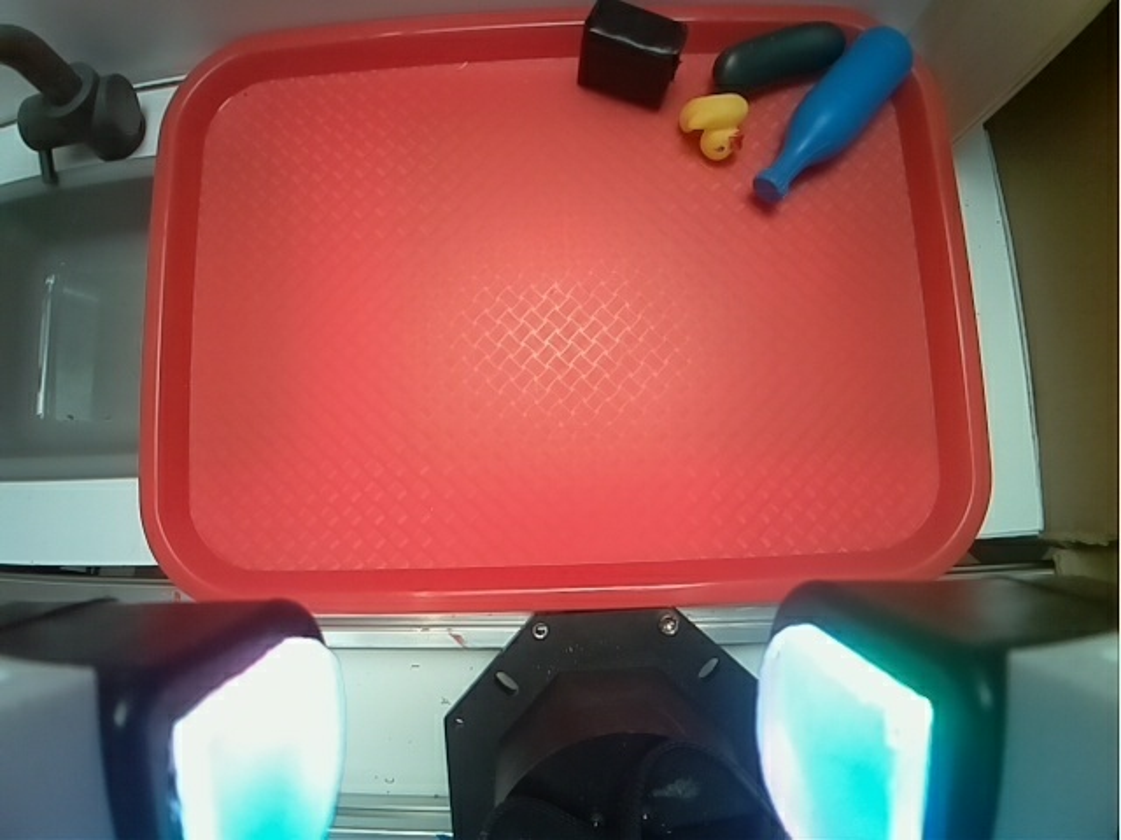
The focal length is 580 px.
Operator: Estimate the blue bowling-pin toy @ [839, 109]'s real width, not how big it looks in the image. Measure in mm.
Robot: About 34 mm.
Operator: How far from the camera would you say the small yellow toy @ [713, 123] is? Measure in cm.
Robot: About 28.4 cm.
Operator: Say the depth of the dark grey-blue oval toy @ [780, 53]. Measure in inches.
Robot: About 11.2 in.
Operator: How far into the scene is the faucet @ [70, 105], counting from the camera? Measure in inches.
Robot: About 11.3 in.
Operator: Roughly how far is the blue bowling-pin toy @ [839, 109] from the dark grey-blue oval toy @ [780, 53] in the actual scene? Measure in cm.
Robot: About 4.4 cm.
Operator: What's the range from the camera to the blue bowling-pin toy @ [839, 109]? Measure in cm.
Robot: About 27.3 cm.
